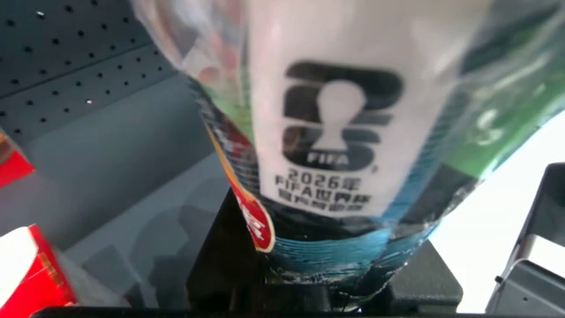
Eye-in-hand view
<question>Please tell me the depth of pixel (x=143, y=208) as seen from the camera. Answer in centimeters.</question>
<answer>Roughly 26.8 centimeters.</answer>
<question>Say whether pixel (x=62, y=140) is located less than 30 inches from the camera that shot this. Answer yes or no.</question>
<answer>Yes</answer>
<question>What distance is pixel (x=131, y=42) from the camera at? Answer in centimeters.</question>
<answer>33.7 centimeters, roughly.</answer>
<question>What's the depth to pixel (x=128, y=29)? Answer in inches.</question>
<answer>It's about 12.8 inches away.</answer>
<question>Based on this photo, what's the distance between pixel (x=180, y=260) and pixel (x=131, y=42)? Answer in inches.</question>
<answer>Looks like 10.3 inches.</answer>
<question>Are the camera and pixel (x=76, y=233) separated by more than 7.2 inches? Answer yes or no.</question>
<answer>Yes</answer>
